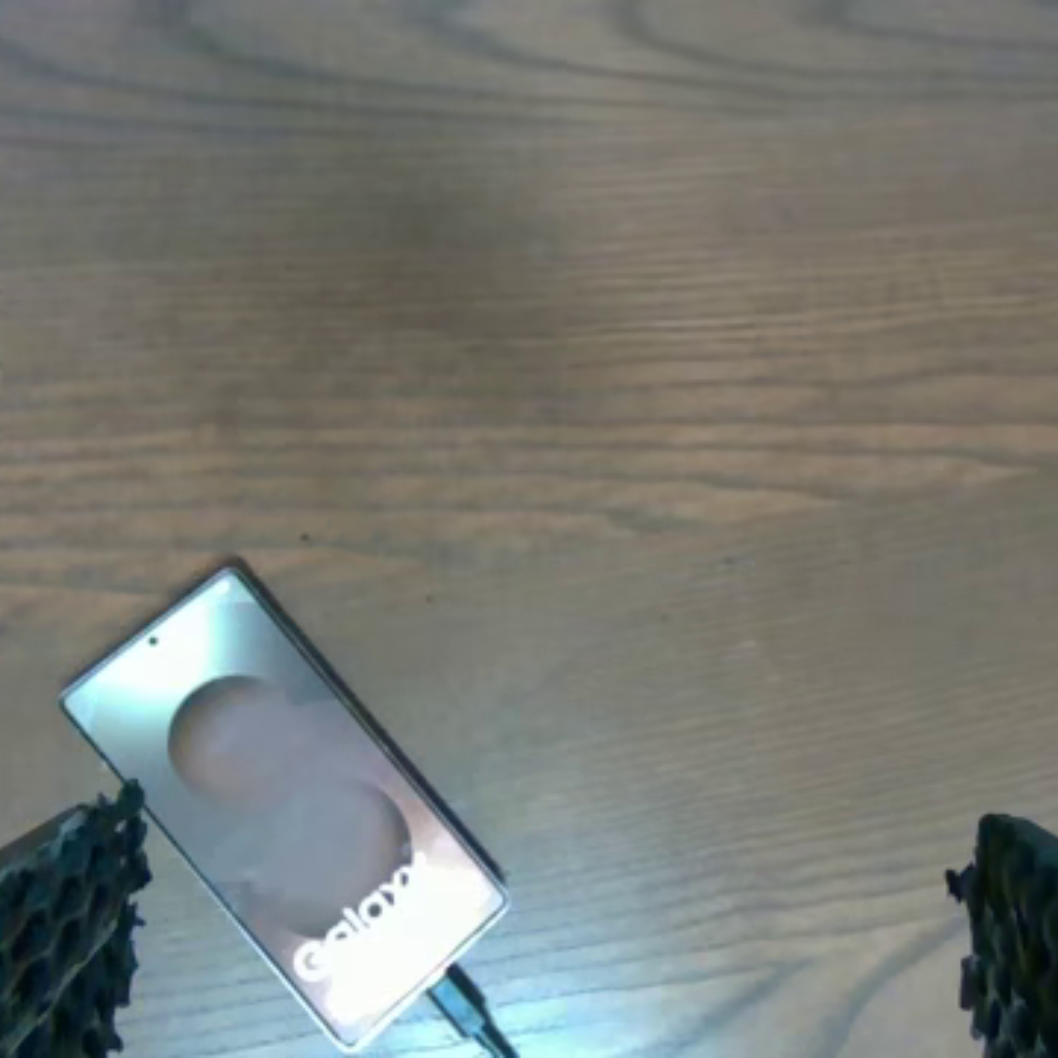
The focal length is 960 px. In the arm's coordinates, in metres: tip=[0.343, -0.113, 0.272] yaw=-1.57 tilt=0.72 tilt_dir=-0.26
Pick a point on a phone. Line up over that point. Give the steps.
Phone: at (354, 883)
Spot straight below the gripper: (407, 786)
Error right in the image: about -0.017 m
Error up in the image: about -0.034 m
Image right, in the arm's axes = (cos(yaw), sin(yaw)) = (cos(-1.57), sin(-1.57)) = (0.001, -1.000)
Image up, in the arm's axes = (-sin(yaw), cos(yaw)) = (1.000, 0.001)
Move = error right * image right + error up * image up = -0.017 * (0.001, -1.000) + (-0.034) * (1.000, 0.001) = (-0.034, 0.017) m
Target = tip + move = (0.343, -0.113) + (-0.034, 0.017) = (0.309, -0.096) m
Length of the move = sqrt((-0.034)^2 + 0.017^2) = 0.038 m
Lined up before moving (within 0.02 m)? 0.038 >= 0.02, so no
